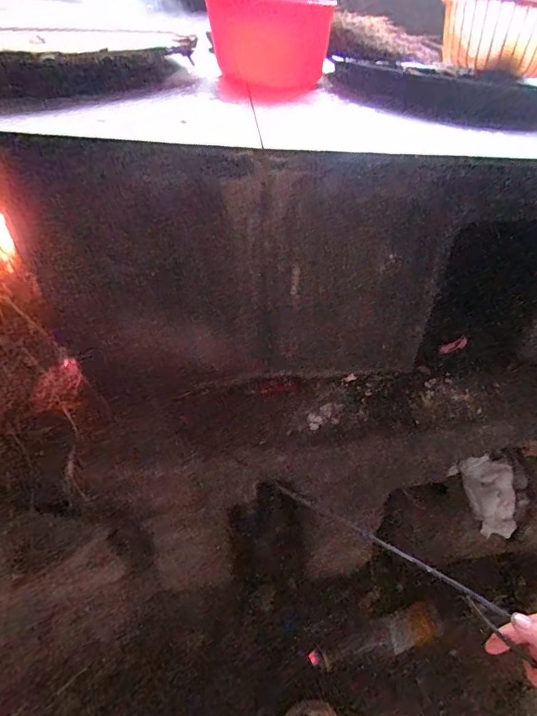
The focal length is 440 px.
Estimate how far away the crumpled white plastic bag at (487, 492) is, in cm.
81.6
